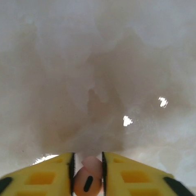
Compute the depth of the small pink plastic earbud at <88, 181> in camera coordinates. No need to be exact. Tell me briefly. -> The small pink plastic earbud at <88, 181> sits about 3 in away.
